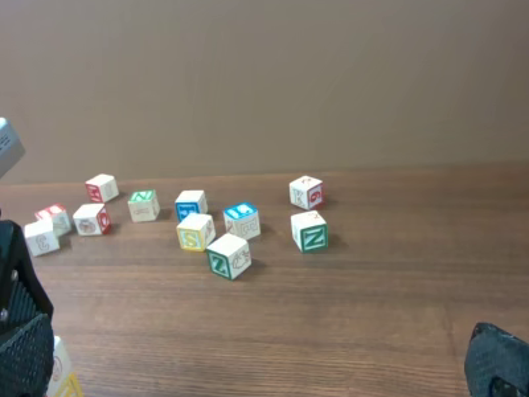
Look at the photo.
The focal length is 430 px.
**If the camera swivels sideways, in which direction, right or left, is the pale wooden cube at (93, 220) lost before it is ever centred?
A. right B. left**
A. right

**Put a dot at the midpoint of the pale wooden cube at (93, 220) and the green-faced cube at (228, 252): is the green-faced cube at (228, 252) to the dot's right or left?
A. right B. left**
A. right

